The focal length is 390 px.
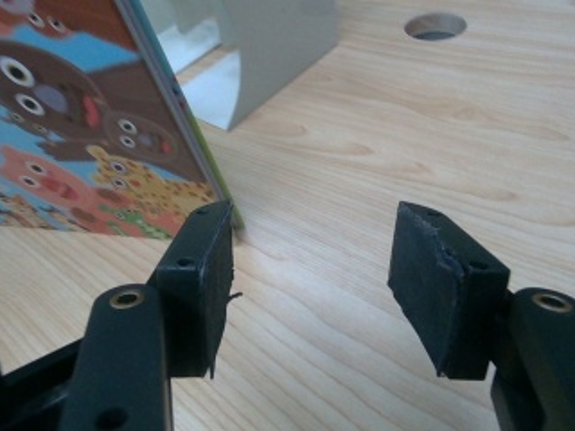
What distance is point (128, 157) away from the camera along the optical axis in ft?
0.561

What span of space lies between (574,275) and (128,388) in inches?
7.85

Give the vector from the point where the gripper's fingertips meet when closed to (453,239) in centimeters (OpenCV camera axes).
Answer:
(3.0, -0.1, -3.0)

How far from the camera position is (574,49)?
285 millimetres

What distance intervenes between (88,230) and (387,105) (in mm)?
216

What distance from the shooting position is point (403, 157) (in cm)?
24.3

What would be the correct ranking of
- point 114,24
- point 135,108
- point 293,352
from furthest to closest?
1. point 293,352
2. point 135,108
3. point 114,24

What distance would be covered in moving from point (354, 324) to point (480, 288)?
11.5cm

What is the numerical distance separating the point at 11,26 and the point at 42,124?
0.154 ft

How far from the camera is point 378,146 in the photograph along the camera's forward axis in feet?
0.829

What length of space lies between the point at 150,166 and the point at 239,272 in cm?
7.3

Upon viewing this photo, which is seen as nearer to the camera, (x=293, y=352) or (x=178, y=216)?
(x=293, y=352)

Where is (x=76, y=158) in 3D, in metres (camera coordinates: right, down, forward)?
(-0.099, -0.027, 0.180)

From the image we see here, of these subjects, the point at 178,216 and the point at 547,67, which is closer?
the point at 178,216

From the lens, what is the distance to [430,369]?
0.164 meters

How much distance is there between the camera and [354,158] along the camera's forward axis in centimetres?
24.8

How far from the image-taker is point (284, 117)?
0.287 metres

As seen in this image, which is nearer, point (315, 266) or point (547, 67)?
point (315, 266)

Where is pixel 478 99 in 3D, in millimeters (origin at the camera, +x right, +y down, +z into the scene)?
(128, -78, 265)

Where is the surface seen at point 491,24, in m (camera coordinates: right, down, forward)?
(0.167, -0.157, 0.323)

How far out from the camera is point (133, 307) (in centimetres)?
6.6

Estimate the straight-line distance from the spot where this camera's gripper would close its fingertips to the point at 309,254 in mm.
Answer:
98

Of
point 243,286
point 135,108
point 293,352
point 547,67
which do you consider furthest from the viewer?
point 547,67

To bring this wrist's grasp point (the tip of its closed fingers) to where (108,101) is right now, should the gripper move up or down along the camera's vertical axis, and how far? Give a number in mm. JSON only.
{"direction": "up", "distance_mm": 50}

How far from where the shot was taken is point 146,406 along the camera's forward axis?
1.86 inches

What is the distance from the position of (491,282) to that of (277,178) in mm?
185

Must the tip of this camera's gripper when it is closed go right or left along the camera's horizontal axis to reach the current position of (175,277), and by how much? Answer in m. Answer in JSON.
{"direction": "left", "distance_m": 0.026}
